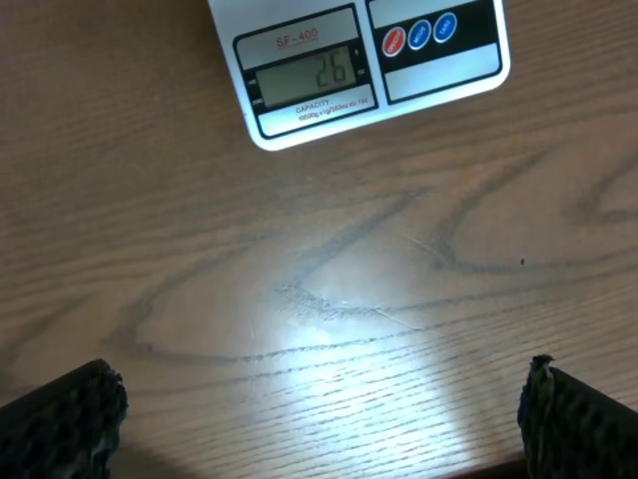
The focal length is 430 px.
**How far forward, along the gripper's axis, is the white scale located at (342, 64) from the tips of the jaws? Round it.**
18 cm

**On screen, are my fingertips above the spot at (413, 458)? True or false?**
true

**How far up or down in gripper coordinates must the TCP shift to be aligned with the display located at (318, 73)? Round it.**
up by 5 cm

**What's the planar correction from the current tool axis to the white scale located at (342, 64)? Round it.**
right by 1 cm and up by 5 cm

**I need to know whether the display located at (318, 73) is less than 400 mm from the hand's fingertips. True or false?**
true

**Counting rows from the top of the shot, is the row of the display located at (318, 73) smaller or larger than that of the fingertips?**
smaller

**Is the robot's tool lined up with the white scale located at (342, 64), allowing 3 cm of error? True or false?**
false

